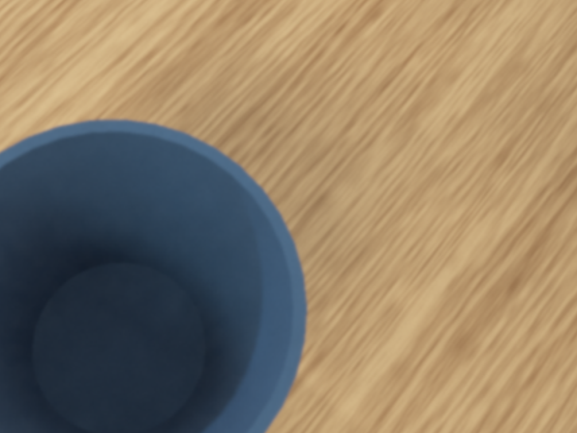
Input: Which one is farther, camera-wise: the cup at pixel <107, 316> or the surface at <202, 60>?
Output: surface at <202, 60>
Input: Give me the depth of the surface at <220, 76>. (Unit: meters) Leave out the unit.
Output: 0.266
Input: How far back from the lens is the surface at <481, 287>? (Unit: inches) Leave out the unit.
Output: 10.3
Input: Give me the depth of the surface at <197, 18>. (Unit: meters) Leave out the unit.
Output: 0.270
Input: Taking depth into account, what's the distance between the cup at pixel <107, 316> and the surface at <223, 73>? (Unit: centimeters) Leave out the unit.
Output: 9.3
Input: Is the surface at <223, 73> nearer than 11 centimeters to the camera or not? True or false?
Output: False.
